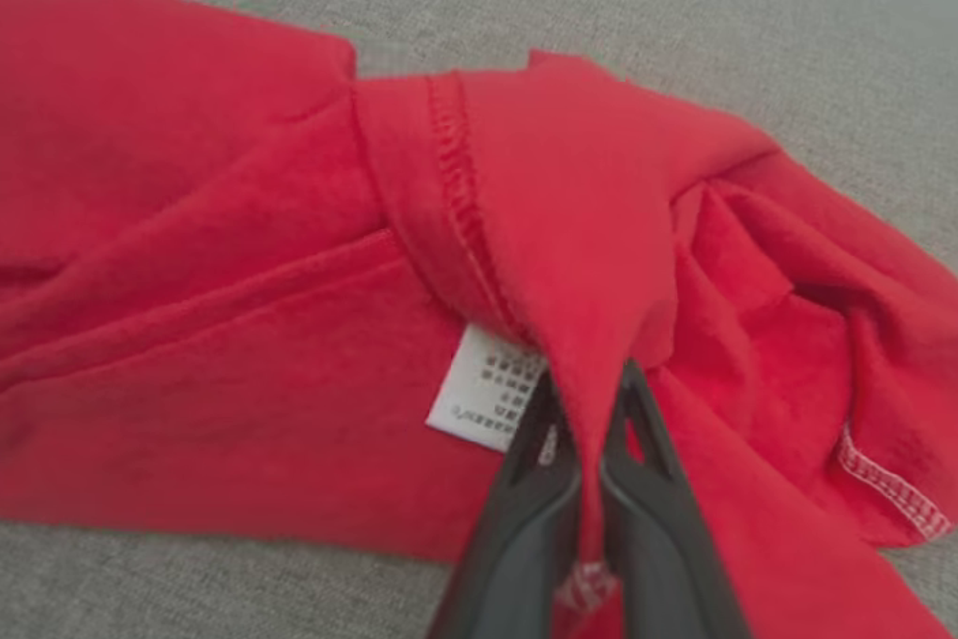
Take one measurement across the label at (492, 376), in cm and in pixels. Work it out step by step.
Actual size ≈ 1.8 cm
Edges: (464, 437), (508, 342)
Size in the image = √((508 − 464)² + (437 − 342)²) = 105 px
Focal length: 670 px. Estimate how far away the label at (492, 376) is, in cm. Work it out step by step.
Depth = focal length × actual size ÷ size in the image = 670 × 1.8 ÷ 105 = 11.5 cm
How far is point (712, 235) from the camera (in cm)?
14.8
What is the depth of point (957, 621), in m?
0.147
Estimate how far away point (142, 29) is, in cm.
11.2
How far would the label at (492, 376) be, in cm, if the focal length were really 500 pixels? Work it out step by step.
Depth = focal length × actual size ÷ size in the image = 500 × 1.8 ÷ 105 = 8.6 cm
